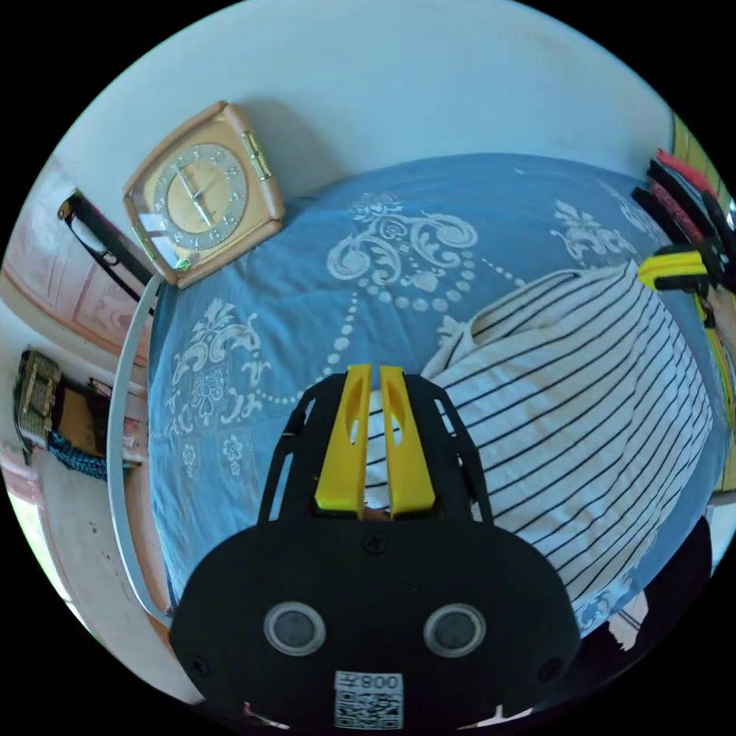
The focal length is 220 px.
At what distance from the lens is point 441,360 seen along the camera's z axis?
0.984 ft

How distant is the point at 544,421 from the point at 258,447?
0.438 metres

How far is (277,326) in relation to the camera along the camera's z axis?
0.409m

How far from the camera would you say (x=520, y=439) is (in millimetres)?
233

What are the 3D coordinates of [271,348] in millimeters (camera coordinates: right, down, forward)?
(-182, -38, 396)

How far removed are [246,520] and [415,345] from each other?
410mm

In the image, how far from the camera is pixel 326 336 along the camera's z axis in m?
0.373

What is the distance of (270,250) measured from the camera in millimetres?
506

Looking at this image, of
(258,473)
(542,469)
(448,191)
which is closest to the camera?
(542,469)

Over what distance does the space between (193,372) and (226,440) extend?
217 mm

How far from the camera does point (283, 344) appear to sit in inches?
15.40

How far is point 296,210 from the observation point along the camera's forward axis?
1.789 feet

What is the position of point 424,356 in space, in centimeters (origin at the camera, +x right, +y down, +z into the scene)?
(8.3, -1.8, 31.9)

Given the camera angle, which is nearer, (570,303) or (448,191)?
(570,303)

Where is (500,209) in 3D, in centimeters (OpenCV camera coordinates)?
(30.4, -37.2, 38.0)

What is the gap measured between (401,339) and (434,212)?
33.4cm

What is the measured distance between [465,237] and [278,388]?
45.6cm

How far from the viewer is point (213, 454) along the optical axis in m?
0.353

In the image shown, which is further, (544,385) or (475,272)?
(475,272)

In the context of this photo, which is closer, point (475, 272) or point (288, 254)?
point (475, 272)

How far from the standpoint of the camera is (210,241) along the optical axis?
0.521 meters

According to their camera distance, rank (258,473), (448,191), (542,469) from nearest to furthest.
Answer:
(542,469) → (258,473) → (448,191)

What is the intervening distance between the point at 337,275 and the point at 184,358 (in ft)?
1.482
